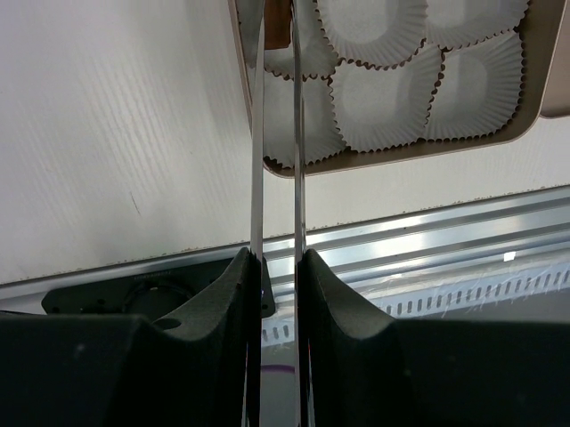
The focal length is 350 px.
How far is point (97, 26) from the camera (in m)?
0.219
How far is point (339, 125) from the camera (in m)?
0.242
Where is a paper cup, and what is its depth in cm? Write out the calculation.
Location: (380, 106)
Opposite edges: (334, 112), (432, 91)
Apparent span = √((432 - 334)² + (112 - 91)²) = 100 px
True span ≈ 6.8 cm
Distance = focal length · true span / apparent span = 350 · 6.8 / 100 = 23.8 cm
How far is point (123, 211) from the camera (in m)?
0.281
